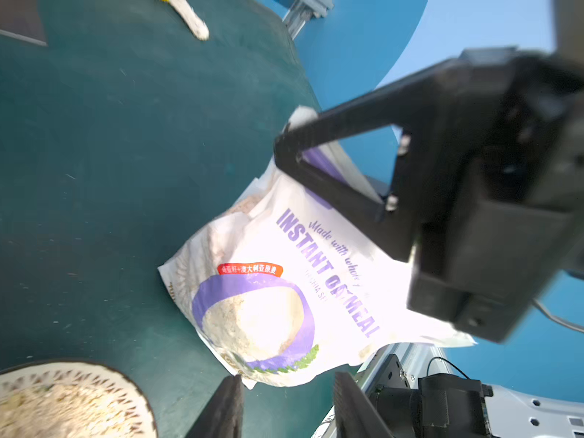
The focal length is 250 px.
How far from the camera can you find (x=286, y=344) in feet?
0.51

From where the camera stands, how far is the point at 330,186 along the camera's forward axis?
0.365ft

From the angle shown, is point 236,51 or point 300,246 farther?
point 236,51

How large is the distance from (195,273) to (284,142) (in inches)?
4.49

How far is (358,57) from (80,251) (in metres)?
0.61

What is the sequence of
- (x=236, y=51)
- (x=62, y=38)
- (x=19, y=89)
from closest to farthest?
(x=19, y=89) < (x=62, y=38) < (x=236, y=51)

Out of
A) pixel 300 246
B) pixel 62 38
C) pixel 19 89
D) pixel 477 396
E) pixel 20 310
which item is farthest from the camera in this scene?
pixel 477 396

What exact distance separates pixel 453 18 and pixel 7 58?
0.62 metres

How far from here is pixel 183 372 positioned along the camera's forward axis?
0.21 m

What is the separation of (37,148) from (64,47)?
0.363 ft

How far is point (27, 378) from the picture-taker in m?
0.12

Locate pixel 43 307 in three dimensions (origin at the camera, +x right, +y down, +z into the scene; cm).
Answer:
(-17.8, 5.9, 16.9)

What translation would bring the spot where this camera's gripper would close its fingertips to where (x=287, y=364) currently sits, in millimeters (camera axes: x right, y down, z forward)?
(-2, 36, 70)

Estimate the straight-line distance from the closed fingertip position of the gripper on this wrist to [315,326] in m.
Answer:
0.06

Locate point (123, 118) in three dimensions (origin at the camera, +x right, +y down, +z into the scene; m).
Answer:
(-0.175, -0.097, 0.260)

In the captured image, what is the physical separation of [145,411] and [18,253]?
13.9cm

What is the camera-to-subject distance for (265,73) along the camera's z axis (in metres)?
0.47

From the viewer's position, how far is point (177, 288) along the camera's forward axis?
20.0cm

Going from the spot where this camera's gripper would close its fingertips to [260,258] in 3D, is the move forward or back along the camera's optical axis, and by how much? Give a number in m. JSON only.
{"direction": "forward", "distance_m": 0.052}

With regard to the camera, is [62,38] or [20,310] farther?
[62,38]

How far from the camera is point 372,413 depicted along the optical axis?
68 mm

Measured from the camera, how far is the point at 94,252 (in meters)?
0.20

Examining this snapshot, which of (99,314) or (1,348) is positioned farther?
(99,314)

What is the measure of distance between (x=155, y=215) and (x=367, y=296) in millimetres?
214

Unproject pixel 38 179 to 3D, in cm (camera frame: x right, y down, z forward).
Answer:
(-20.1, -2.9, 19.5)

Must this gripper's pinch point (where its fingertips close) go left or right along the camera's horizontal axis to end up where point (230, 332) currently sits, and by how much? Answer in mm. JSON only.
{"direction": "left", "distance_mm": 40}

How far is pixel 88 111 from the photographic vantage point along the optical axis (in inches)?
9.43
